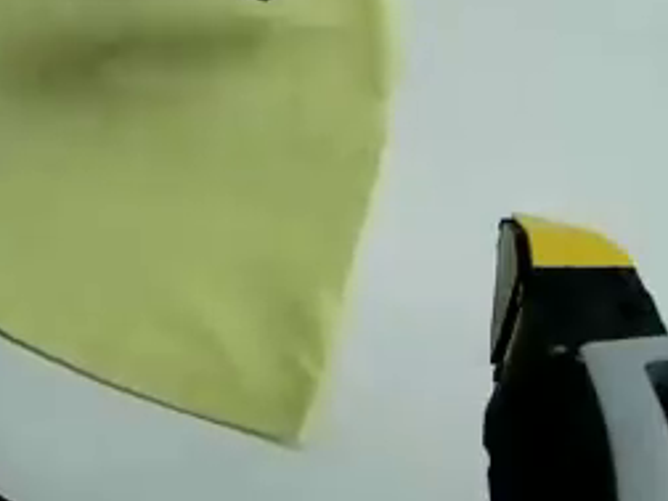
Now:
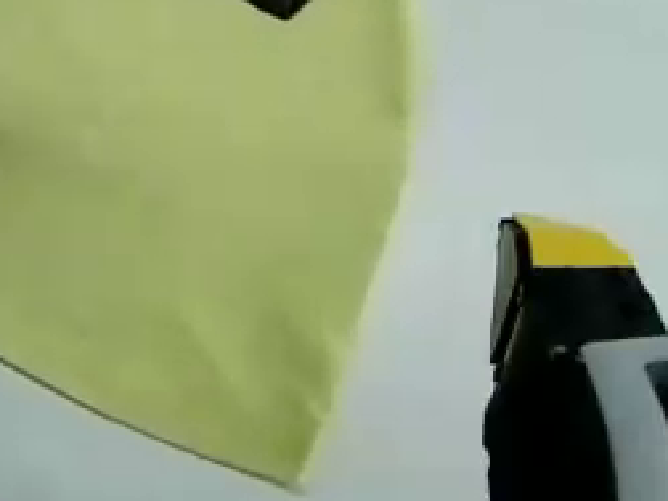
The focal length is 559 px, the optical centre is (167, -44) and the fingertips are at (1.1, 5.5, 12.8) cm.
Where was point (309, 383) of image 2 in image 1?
[302, 343]
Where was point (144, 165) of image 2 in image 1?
[133, 145]
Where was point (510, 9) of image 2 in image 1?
out of view
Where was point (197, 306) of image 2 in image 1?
[191, 275]
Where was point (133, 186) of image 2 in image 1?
[124, 165]
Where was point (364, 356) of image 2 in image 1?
[354, 313]
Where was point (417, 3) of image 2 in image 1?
out of view
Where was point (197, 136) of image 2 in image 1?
[183, 114]
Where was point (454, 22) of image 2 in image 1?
[427, 5]
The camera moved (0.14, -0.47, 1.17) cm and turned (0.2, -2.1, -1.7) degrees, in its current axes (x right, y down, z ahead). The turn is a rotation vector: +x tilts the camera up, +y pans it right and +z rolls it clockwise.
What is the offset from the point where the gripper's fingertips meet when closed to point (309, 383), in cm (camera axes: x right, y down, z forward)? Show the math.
Match in image 1: (302, 343)
Lens distortion: too large to triangulate
Depth ≈ 13.8 cm
Right of the camera ≈ 4.6 cm
Down from the camera ≈ 13.8 cm
Offset = (right, down, depth) - fingertips = (4.6, 13.8, 13.8) - (1.1, 5.5, 12.8) = (3.5, 8.3, 1.0) cm
If I closed now, would that point be between the fingertips? no
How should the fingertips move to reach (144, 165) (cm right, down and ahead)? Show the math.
Match in image 1: (133, 145)
Lens distortion: too large to triangulate
Depth ≈ 21.5 cm
Right of the camera ≈ -0.9 cm
Down from the camera ≈ 8.4 cm
Offset = (right, down, depth) - fingertips = (-0.9, 8.4, 21.5) - (1.1, 5.5, 12.8) = (-2.0, 2.9, 8.7) cm
If I closed now, would that point be between the fingertips? no
